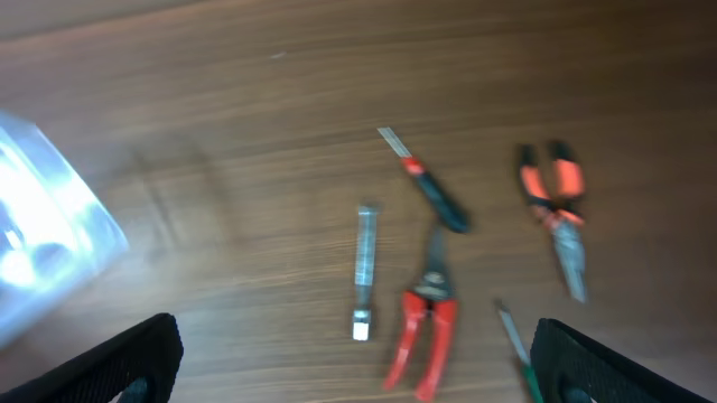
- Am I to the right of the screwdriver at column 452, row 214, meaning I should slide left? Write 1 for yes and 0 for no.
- 0
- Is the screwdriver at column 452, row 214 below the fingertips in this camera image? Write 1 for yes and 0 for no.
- 0
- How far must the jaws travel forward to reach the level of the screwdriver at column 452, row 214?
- 264 mm
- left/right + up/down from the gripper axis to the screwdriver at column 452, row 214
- right: 98 mm, down: 98 mm
